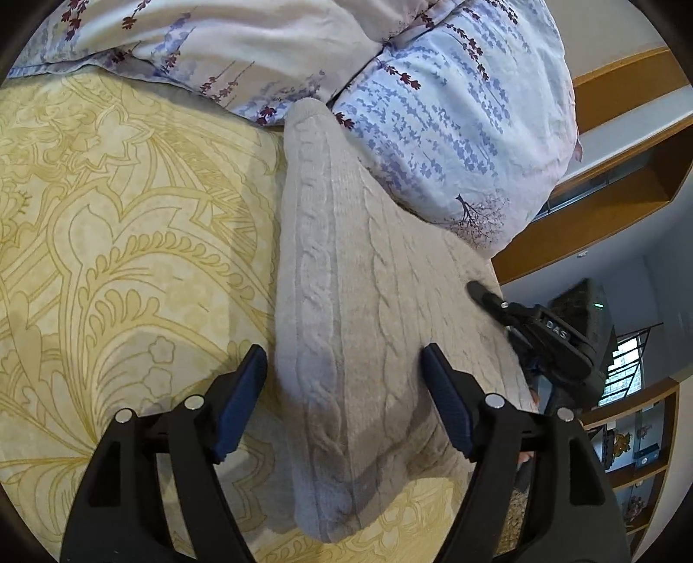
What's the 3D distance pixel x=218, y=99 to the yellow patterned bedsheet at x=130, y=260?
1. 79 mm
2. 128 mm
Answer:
2. 128 mm
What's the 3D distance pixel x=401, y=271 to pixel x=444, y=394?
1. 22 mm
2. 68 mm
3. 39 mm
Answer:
2. 68 mm
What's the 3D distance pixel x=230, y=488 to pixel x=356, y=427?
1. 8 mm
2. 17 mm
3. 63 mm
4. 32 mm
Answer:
3. 63 mm
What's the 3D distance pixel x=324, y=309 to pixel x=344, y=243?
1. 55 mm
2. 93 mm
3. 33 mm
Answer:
3. 33 mm
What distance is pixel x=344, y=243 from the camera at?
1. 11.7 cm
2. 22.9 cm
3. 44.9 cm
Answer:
1. 11.7 cm
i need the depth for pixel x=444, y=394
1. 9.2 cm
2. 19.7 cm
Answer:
1. 9.2 cm
